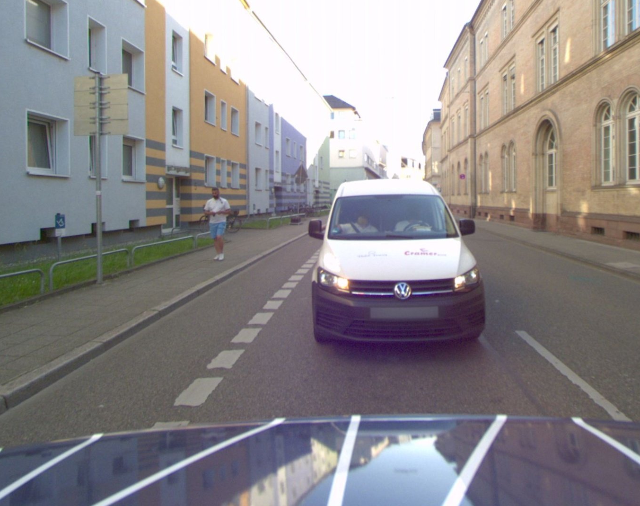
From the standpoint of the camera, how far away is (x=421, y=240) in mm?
4950

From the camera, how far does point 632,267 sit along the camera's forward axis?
930 centimetres

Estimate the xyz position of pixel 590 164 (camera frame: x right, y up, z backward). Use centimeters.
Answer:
(904, 296, -1334)

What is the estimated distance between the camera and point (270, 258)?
12.3 metres

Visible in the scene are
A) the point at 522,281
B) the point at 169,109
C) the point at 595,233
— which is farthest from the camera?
the point at 169,109

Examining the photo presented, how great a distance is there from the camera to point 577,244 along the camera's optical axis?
13.6m

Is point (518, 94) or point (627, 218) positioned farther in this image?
point (518, 94)

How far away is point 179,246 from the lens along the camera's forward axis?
41.9 feet

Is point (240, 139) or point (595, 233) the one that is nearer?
point (595, 233)

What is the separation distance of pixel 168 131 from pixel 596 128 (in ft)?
47.3

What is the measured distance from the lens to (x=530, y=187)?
1894 cm

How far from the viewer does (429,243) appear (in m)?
5.01

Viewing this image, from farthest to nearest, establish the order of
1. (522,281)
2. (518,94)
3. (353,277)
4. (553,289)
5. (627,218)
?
(518,94), (627,218), (522,281), (553,289), (353,277)

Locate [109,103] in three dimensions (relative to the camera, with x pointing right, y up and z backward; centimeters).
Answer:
(-340, 246, -711)

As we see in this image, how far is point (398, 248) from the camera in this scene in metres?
4.69

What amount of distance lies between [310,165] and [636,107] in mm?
30888

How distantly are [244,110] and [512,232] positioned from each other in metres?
15.1

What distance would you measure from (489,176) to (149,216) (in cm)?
2038

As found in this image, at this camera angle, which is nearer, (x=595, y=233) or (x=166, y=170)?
(x=595, y=233)

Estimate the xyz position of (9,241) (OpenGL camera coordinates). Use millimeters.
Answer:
(-6103, 307, -9174)

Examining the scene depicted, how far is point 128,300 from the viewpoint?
23.6 feet

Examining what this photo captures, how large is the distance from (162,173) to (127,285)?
766 centimetres

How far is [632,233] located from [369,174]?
194 ft
